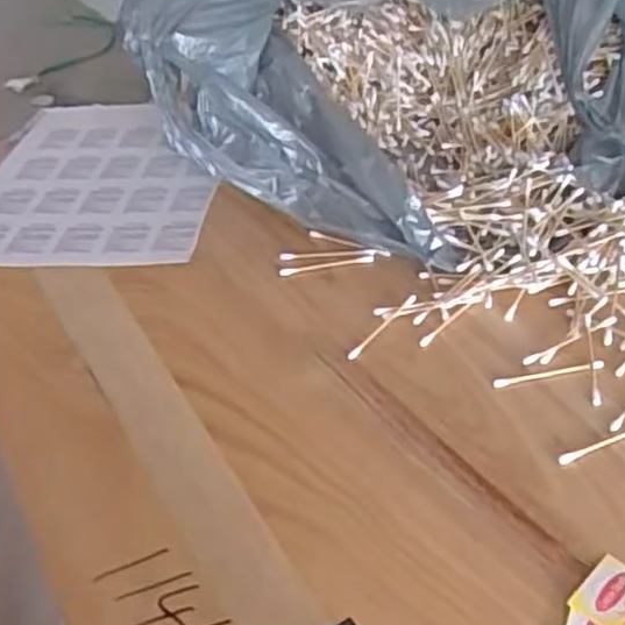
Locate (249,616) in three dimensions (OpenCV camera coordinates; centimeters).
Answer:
(-2.9, 14.4, 38.4)

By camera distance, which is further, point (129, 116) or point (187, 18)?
point (129, 116)

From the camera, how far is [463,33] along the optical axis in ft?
2.413

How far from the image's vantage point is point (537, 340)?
505mm

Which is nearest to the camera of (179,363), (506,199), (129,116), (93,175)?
(179,363)

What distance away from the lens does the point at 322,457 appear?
1.493ft

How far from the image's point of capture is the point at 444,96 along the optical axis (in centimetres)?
74.1

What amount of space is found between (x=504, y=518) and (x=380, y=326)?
0.166 meters

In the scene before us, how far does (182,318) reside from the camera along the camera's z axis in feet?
1.865

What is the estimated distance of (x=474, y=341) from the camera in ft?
1.692

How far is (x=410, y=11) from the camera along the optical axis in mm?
750

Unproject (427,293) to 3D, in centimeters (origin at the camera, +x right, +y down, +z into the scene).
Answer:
(8.1, -1.3, 55.3)

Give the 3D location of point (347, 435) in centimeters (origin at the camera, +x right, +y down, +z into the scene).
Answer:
(2.1, 7.2, 46.5)

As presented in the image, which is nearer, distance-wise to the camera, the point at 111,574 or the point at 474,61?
the point at 111,574

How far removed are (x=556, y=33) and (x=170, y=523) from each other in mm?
504

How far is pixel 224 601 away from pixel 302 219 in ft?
1.007

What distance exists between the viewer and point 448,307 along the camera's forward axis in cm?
53.8

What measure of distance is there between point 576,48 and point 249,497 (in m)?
0.441

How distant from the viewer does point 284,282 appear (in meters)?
0.589

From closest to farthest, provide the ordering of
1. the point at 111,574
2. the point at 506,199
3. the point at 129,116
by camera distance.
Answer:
1. the point at 111,574
2. the point at 506,199
3. the point at 129,116

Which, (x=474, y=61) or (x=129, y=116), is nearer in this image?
(x=474, y=61)

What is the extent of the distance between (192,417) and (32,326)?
16.2 centimetres

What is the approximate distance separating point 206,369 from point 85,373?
81mm
